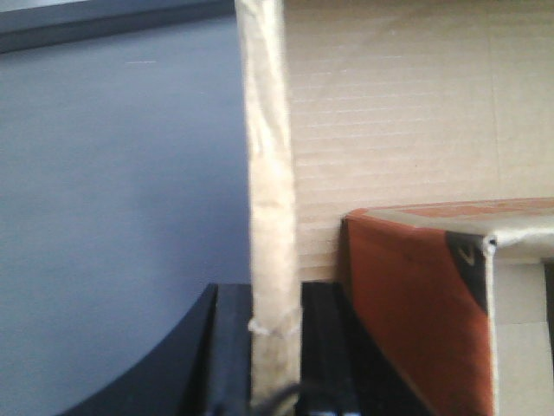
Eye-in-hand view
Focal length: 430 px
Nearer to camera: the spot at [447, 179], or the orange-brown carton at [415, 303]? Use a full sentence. For the spot at [447, 179] versus the orange-brown carton at [415, 303], closer to the camera is the orange-brown carton at [415, 303].
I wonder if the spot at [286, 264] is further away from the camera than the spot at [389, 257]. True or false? false
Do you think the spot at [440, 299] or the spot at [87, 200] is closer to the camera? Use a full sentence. Looking at the spot at [440, 299] and the spot at [87, 200], the camera sits closer to the spot at [440, 299].
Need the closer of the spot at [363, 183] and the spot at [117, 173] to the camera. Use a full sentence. Of the spot at [363, 183] and the spot at [117, 173], the camera is closer to the spot at [363, 183].
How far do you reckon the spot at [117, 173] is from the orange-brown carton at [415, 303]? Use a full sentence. Between the spot at [117, 173] and the orange-brown carton at [415, 303], the distance is 0.54 m.
